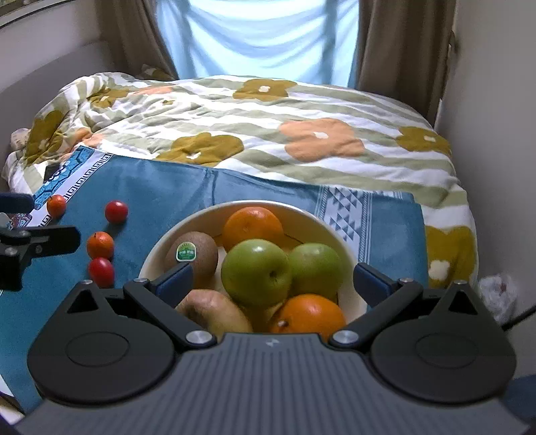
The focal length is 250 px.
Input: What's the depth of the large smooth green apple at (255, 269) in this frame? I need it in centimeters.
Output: 17 cm
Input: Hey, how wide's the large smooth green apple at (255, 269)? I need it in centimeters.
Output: 5 cm
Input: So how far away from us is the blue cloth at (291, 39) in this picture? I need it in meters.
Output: 1.25 m
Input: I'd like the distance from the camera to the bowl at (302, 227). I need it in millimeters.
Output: 256 mm
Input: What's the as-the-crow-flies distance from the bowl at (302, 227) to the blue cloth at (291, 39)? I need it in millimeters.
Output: 1422 mm
